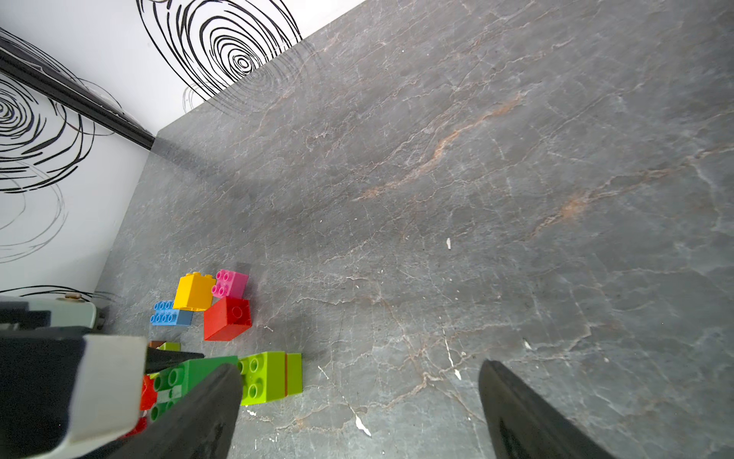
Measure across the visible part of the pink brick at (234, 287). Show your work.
True size ≈ 3.6 cm
Edges: (216, 282), (244, 290)
Size in pixels = sqrt((244 - 216)^2 + (290 - 282)^2) = 29 px
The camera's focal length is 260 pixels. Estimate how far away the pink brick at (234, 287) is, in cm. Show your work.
Depth = focal length * true size / size in pixels = 260 * 3.6 / 29 = 32.3 cm
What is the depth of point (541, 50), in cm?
22.7
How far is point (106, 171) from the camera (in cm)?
65.9
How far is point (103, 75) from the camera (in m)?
0.599
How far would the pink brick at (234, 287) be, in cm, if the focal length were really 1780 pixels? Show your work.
Depth = focal length * true size / size in pixels = 1780 * 3.6 / 29 = 221.0 cm
